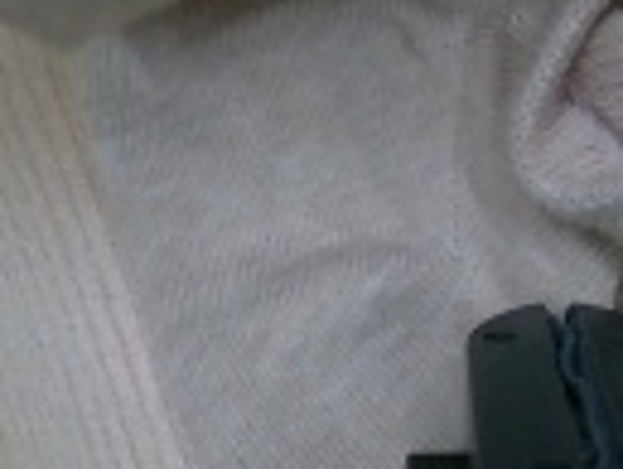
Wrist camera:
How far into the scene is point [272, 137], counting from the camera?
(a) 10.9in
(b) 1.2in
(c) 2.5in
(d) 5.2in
d
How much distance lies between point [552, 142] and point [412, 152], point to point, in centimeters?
2.1cm.
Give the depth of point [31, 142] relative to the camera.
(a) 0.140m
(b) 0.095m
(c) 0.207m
a
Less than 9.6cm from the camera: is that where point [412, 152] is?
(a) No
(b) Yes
a
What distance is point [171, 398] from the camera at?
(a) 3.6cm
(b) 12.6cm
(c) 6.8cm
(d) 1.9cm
b
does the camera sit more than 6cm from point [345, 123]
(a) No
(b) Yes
b
